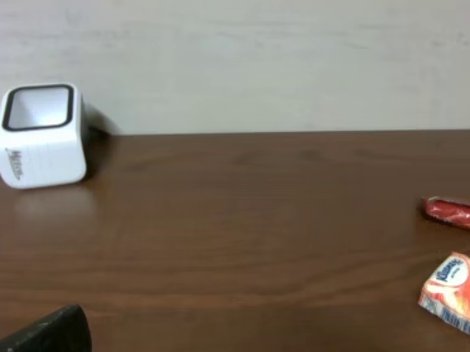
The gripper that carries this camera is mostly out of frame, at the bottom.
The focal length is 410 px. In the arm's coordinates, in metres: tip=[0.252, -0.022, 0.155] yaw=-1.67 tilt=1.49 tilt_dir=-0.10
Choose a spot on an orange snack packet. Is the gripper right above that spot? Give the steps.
Orange snack packet: at (466, 294)
Where the gripper would land: below the image
Offset right in the image ≈ 0.130 m
Offset up in the image ≈ 0.165 m
Image right, in the arm's axes = (cos(yaw), sin(yaw)) = (cos(-1.67), sin(-1.67)) = (-0.099, -0.995)
Image up, in the arm's axes = (-sin(yaw), cos(yaw)) = (0.995, -0.099)
Move = offset right × image right + offset up × image up = 0.130 × (-0.099, -0.995) + 0.165 × (0.995, -0.099) = (0.151, -0.146) m
Goal = tip + move = (0.252, -0.022) + (0.151, -0.146) = (0.403, -0.168) m
Distance to move = √(0.151² + (-0.146)²) = 0.210 m
Lined up (within 0.02 m)? 0.210 ≥ 0.02, so no
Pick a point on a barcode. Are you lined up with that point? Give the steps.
Barcode: at (452, 319)
Where the gripper would land: below the image
Offset right in the image ≈ 0.119 m
Offset up in the image ≈ 0.156 m
Image right, in the arm's axes = (cos(yaw), sin(yaw)) = (cos(-1.67), sin(-1.67)) = (-0.099, -0.995)
Image up, in the arm's axes = (-sin(yaw), cos(yaw)) = (0.995, -0.099)
Move = offset right × image right + offset up × image up = 0.119 × (-0.099, -0.995) + 0.156 × (0.995, -0.099) = (0.143, -0.134) m
Goal = tip + move = (0.252, -0.022) + (0.143, -0.134) = (0.395, -0.156) m
Distance to move = √(0.143² + (-0.134)²) = 0.196 m
Lined up (within 0.02 m)? 0.196 ≥ 0.02, so no
